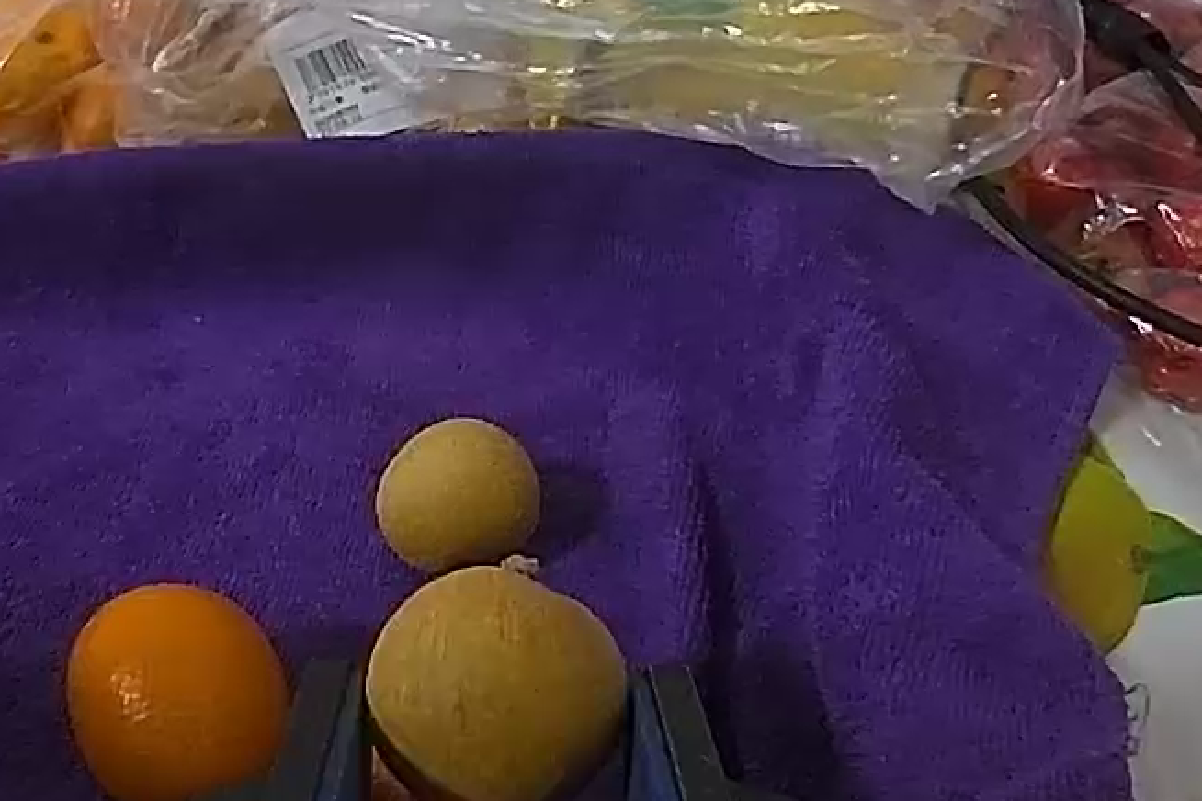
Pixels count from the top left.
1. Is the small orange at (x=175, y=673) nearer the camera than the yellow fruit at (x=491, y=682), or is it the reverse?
the yellow fruit
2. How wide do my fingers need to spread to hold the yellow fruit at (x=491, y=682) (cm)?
2.6 cm
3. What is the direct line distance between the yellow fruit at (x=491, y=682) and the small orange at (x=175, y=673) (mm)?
55 mm
